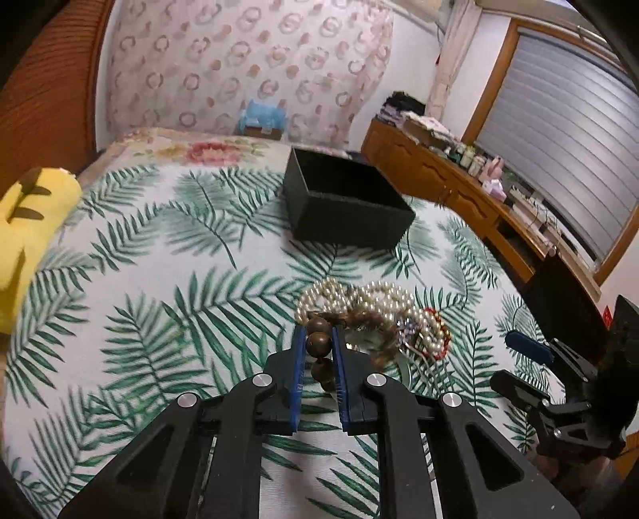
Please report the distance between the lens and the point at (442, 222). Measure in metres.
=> 0.415 m.
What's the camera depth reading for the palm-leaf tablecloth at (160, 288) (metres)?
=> 0.164 m.
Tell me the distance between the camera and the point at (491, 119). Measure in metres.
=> 1.311 m.
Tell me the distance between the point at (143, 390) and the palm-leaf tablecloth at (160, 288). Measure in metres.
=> 0.083 m.
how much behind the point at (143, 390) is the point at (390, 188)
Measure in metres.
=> 0.189 m.
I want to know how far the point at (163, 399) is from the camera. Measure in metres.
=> 0.113 m.
